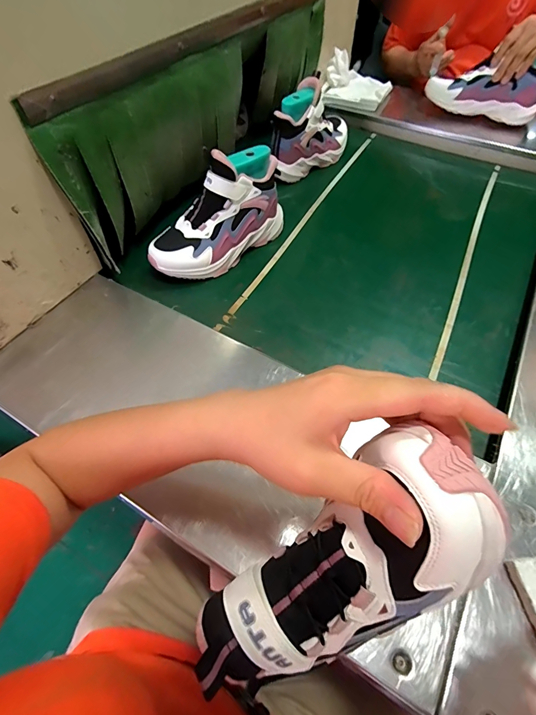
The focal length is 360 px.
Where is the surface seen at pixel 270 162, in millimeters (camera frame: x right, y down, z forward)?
(4, -323, 595)

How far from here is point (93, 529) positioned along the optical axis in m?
1.030

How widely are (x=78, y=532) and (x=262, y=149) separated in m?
1.071

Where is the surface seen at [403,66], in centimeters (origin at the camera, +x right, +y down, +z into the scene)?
(40.4, -86.8, 107.0)

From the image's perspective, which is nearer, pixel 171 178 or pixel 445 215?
pixel 171 178

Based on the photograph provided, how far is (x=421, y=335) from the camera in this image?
0.548 m

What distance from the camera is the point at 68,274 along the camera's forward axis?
537 millimetres

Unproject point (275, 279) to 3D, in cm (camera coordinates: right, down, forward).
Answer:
(1.3, -13.5, 61.8)

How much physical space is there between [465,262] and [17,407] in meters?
0.740

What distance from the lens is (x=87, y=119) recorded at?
0.465m

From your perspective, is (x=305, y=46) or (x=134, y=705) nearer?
(x=134, y=705)

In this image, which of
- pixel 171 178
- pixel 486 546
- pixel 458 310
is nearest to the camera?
pixel 486 546

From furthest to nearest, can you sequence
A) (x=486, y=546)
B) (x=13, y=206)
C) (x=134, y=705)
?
(x=13, y=206)
(x=134, y=705)
(x=486, y=546)

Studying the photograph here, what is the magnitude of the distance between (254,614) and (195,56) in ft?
2.370

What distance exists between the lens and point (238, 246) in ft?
2.044

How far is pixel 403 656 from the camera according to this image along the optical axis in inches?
12.03

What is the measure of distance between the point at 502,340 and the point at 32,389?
0.673 meters

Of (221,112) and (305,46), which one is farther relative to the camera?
(305,46)

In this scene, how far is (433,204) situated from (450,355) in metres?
0.635

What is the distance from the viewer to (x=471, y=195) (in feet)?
3.022

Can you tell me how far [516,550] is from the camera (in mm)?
351

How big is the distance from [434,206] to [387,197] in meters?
0.128

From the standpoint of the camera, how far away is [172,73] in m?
0.540
